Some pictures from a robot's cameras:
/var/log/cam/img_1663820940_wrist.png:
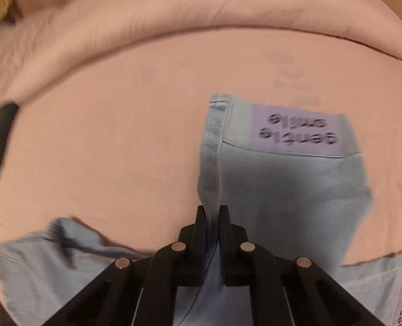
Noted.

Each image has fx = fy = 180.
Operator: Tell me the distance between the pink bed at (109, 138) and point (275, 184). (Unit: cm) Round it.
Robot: My estimate is 16 cm.
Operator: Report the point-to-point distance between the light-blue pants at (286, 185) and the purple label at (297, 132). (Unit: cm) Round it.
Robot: About 4 cm.
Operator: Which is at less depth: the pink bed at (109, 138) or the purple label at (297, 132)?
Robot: Closer: the purple label
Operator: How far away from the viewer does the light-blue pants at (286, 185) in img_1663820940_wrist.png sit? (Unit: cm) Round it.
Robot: Close to 12 cm.
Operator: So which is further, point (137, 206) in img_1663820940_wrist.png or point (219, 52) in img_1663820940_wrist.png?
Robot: That would be point (219, 52) in img_1663820940_wrist.png.
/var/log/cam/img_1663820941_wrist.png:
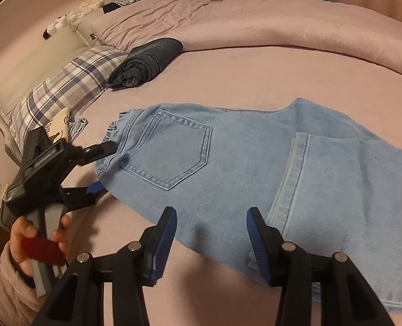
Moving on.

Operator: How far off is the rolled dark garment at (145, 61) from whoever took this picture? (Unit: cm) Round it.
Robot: I'd estimate 42 cm.
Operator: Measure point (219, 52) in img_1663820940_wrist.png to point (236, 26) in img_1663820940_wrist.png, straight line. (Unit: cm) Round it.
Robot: Just about 5 cm.
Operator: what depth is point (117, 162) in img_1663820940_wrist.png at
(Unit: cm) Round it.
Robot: Roughly 16 cm.
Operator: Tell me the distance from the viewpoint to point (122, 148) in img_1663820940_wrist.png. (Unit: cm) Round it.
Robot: It's about 16 cm away.
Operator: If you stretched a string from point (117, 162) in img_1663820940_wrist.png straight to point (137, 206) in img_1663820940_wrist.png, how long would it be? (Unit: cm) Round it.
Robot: I get 5 cm.
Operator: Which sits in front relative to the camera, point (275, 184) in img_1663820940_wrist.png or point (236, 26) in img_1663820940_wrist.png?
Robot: That would be point (275, 184) in img_1663820940_wrist.png.
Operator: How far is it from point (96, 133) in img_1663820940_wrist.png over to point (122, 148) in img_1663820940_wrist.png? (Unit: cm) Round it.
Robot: My estimate is 5 cm.
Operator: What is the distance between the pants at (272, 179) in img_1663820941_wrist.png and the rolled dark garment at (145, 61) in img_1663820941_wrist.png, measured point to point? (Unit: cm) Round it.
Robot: Around 44 cm.
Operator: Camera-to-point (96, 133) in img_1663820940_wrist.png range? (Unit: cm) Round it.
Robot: Its depth is about 18 cm.
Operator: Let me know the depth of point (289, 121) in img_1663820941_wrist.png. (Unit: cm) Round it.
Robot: I'd say 20 cm.
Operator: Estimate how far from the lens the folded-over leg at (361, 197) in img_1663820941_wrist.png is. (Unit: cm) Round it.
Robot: Estimated at 12 cm.
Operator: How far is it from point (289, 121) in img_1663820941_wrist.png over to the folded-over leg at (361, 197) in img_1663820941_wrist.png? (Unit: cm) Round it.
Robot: Close to 12 cm.
